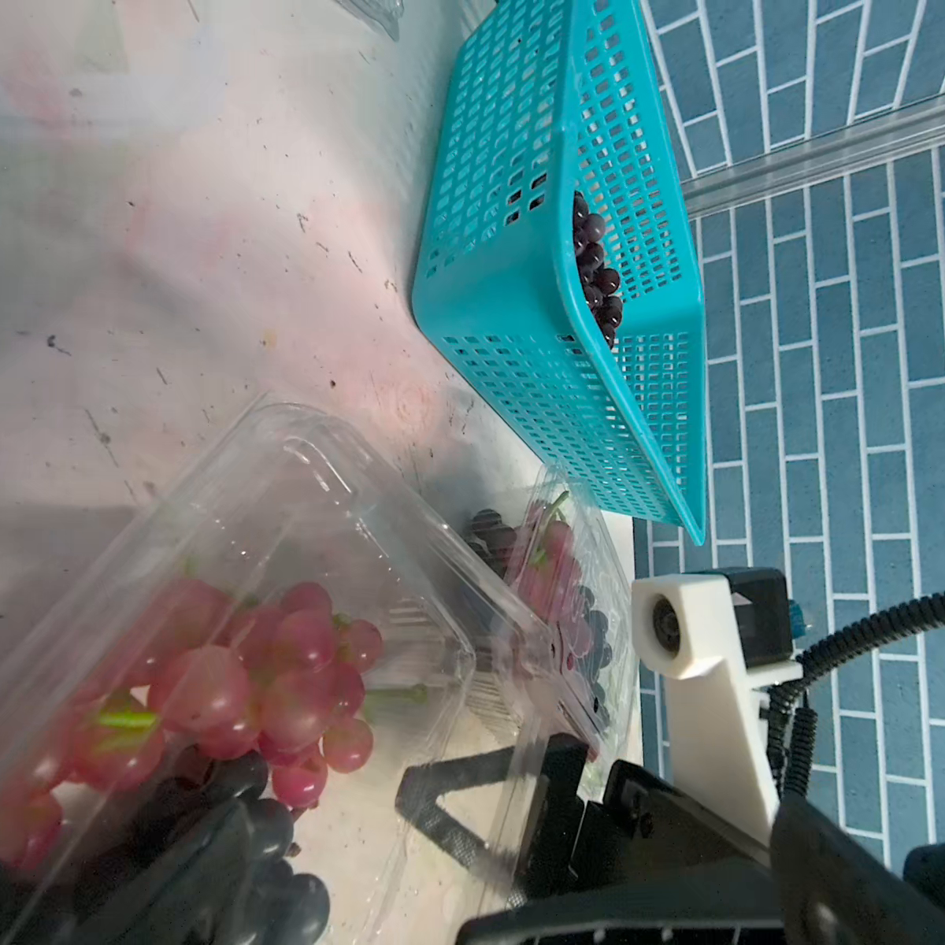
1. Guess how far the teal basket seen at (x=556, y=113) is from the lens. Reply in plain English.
Approximately 214mm.
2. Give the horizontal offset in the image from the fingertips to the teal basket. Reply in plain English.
Maybe 18mm right.
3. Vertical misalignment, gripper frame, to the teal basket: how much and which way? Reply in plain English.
A correction of 124mm up.
